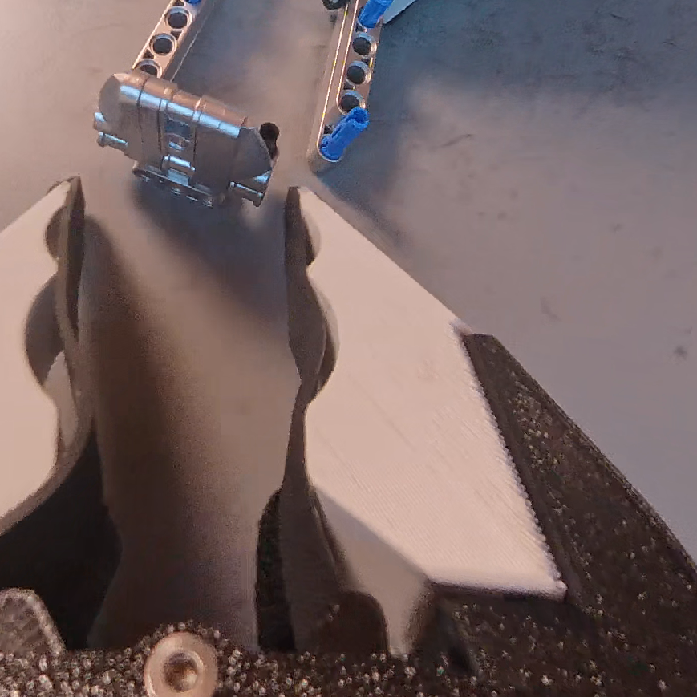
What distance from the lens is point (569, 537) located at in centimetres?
7.8

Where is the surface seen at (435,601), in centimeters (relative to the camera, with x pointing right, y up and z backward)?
(0.7, -2.4, -7.0)

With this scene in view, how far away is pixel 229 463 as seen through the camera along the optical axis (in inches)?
5.64

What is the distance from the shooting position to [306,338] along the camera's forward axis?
0.109m

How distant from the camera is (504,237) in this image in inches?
6.63

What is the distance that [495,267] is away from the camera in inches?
6.55

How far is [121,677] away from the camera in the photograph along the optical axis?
0.053 metres

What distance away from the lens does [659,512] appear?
0.166 meters

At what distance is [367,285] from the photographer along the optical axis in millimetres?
107

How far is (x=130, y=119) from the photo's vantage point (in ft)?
0.387

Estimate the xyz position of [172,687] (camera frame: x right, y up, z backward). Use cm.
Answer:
(-1.7, -3.0, -6.0)
